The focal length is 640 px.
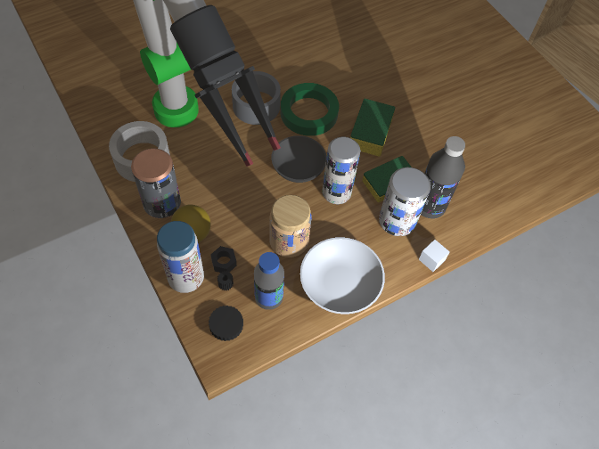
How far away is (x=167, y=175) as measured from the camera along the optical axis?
40.05 inches

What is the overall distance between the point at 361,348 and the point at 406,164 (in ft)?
2.45

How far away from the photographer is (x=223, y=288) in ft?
3.43

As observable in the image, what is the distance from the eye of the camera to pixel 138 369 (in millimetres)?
1700

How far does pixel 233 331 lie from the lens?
1.00 meters

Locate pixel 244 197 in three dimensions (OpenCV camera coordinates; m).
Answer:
(-0.098, -0.049, 1.142)

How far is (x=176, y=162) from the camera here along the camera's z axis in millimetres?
1173

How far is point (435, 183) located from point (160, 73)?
499 millimetres

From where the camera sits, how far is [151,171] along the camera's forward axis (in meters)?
1.01

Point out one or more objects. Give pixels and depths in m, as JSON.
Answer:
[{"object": "bottle", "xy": [268, 281], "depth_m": 0.952}, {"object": "cap", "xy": [225, 322], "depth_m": 1.006}, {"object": "jar", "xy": [290, 225], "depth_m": 0.998}, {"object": "bowl", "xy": [299, 159], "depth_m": 1.184}]

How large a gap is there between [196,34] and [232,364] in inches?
19.35

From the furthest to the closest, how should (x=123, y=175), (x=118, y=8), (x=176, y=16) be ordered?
(x=118, y=8) → (x=123, y=175) → (x=176, y=16)

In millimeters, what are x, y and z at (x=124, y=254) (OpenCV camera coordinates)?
(-513, 88, 1868)

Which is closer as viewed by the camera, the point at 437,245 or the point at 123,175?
the point at 437,245

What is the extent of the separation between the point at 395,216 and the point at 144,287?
0.99 metres

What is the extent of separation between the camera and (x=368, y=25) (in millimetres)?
1373

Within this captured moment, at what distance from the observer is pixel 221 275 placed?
1036mm
